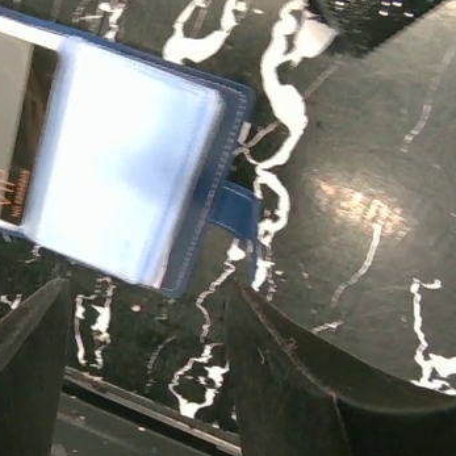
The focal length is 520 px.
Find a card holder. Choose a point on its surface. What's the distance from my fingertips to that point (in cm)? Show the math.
Where the fingertips would meet: at (146, 292), depth ~ 14.9 cm
Card holder: at (47, 133), depth ~ 22.4 cm
Ahead = object depth - fingertip depth = 22.4 - 14.9 = 7.5 cm
Right of the fingertips ~ -4.4 cm
Down from the fingertips ~ -5.9 cm
Total distance = sqrt(ahead**2 + right**2 + down**2) = sqrt(7.5**2 + (-4.4)**2 + (-5.9)**2) = 10.5 cm
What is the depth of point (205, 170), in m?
0.225
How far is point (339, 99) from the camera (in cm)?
20.6
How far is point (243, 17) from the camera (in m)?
0.203
